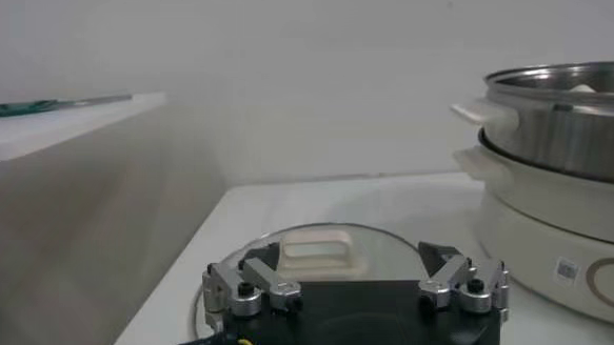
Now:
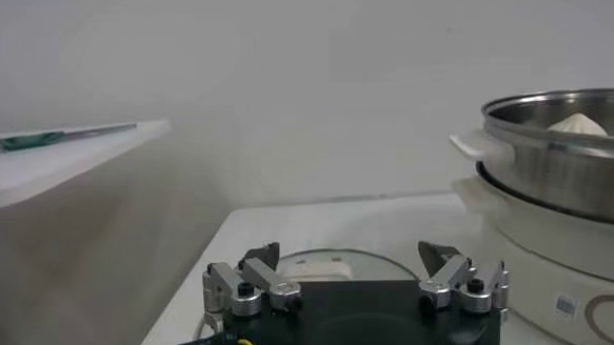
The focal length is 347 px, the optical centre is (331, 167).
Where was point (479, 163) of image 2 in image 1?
[481, 132]
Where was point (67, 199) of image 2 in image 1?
[62, 175]
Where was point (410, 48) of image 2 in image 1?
[411, 23]
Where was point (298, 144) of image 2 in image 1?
[297, 121]
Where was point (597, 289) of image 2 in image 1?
[599, 253]
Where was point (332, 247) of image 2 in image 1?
[331, 221]
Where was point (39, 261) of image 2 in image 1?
[34, 238]
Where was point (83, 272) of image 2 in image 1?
[79, 250]
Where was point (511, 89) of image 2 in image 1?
[511, 65]
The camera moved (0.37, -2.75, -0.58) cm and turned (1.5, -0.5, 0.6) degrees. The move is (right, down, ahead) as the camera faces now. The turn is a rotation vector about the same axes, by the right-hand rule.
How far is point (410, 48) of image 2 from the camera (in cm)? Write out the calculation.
Same point in image 1: (411, 23)
Lens distortion: small
With the camera's turn undone = (411, 23) rotated by (-1.5, 0.5, -0.6) degrees = (412, 32)
Disparity in y = 32 − 48 = -16 px
Pixels from centre = 32 − 167 = -135 px
Depth = (focal length × move down − pixels from centre × move ahead) / disparity = (347 × (-2.75) − (-135) × (-0.58)) / (-16) = (-954.25 − 78.3) / (-16) = -1032.55 / (-16) = 64.5 cm
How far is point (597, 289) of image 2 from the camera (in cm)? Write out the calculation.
Same point in image 1: (599, 253)
Lens distortion: small
With the camera's turn undone = (599, 253) rotated by (-1.5, 0.5, -0.6) degrees = (607, 260)
Disparity in y = 260 − 289 = -29 px
Pixels from centre = 260 − 167 = 93 px
Depth = (focal length × move down − pixels from centre × move ahead) / disparity = (347 × (-2.75) − 93 × (-0.58)) / (-29) = (-954.25 − (-53.94)) / (-29) = -900.31 / (-29) = 31.0 cm
